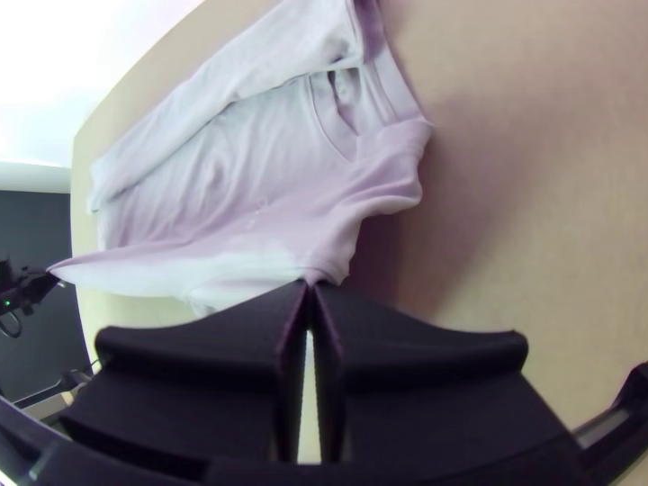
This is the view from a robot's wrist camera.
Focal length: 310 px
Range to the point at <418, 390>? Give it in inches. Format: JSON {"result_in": 1.6}
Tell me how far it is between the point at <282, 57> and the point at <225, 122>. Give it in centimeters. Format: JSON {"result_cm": 10.0}
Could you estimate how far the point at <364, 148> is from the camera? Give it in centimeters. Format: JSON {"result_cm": 21.5}
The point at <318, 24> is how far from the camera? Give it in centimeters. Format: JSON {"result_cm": 20.7}
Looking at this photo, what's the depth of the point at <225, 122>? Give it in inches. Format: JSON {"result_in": 11.6}
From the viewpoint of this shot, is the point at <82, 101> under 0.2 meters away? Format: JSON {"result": false}
